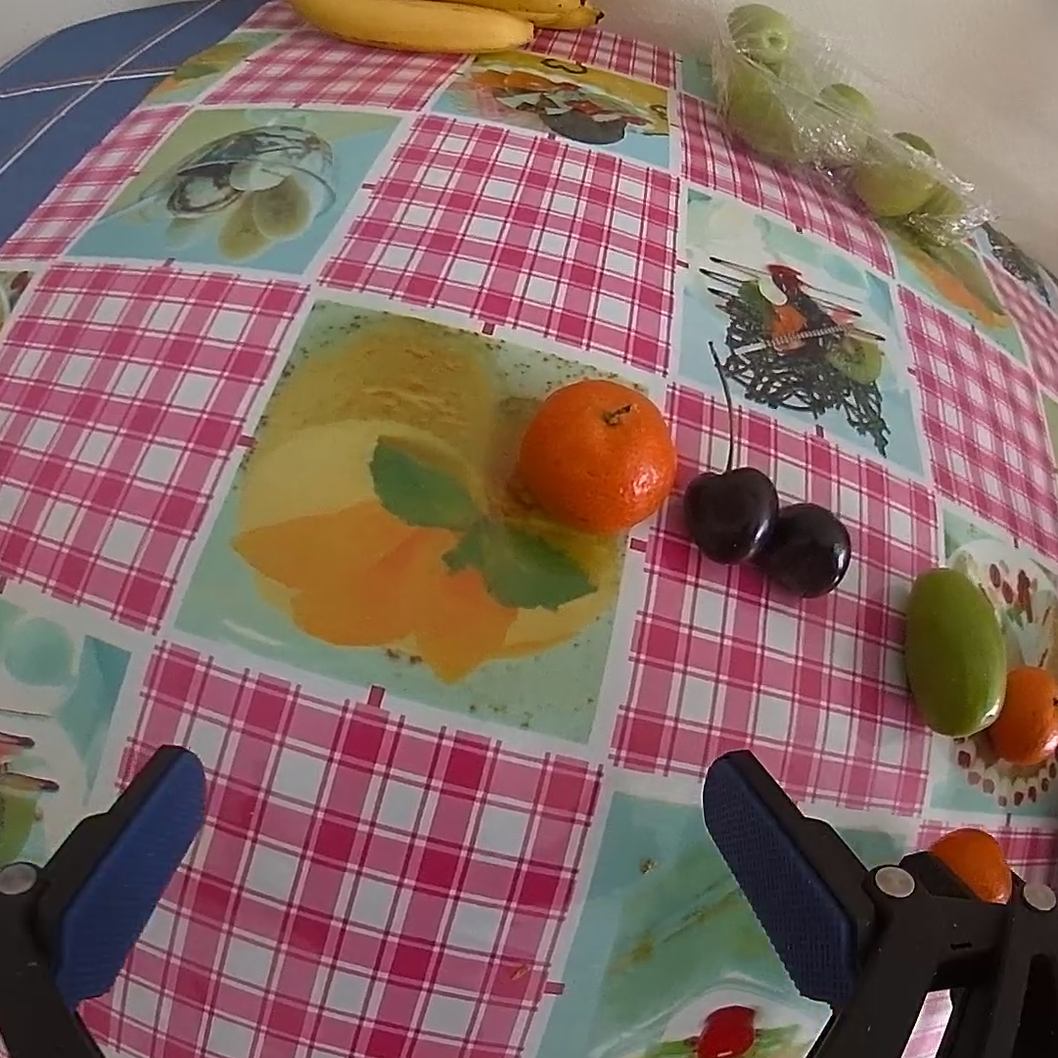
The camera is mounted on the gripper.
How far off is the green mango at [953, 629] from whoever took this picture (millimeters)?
The camera is 135 mm from the green mango at [953, 629].
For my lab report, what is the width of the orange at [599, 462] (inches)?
Around 1.5 in across.
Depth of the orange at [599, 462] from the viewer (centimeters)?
Depth: 13.7 cm.
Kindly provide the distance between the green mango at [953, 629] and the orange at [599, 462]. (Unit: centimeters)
Around 12.6 cm.
